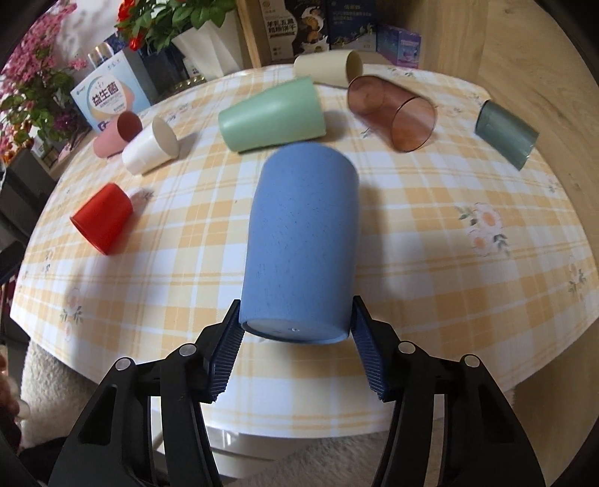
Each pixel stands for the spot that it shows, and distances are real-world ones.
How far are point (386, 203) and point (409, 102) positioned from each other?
0.369 ft

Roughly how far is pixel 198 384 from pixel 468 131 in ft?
1.303

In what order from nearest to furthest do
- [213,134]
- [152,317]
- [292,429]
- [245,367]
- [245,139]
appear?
1. [292,429]
2. [245,367]
3. [152,317]
4. [245,139]
5. [213,134]

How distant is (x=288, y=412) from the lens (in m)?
0.121

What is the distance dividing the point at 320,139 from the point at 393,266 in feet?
0.540

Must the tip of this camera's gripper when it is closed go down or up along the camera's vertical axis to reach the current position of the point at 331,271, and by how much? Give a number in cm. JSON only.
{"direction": "up", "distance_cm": 2.7}

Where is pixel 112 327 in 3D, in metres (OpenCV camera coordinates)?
(-0.177, 0.076, 0.161)

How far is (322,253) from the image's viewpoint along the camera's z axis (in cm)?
10.0

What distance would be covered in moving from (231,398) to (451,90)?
0.587m

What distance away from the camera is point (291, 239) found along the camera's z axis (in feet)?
0.331

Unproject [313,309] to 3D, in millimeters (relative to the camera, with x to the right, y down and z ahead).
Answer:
(7, 24, 91)

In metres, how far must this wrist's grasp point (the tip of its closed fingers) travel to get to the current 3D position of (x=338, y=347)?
0.039

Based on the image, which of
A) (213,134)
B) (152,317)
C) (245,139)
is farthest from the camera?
(213,134)

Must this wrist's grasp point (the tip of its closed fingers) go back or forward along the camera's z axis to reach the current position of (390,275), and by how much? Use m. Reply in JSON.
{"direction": "forward", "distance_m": 0.027}

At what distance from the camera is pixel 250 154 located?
0.791 ft

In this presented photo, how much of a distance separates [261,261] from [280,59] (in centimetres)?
68.9

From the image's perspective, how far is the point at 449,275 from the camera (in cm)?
14.9

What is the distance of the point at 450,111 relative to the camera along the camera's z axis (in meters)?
0.264

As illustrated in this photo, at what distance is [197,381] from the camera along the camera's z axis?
6.2cm

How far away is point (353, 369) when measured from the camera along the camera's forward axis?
13.0cm

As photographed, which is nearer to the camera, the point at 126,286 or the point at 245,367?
the point at 245,367

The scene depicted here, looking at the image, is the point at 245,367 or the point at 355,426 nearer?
the point at 355,426

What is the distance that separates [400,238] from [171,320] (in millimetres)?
193

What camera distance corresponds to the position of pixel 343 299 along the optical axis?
10.1cm

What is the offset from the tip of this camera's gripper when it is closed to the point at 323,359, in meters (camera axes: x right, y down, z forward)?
(0.017, 0.034, 0.007)

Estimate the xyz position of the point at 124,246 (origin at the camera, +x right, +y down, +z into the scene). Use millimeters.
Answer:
(-190, -3, 204)

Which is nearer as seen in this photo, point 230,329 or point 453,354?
point 230,329
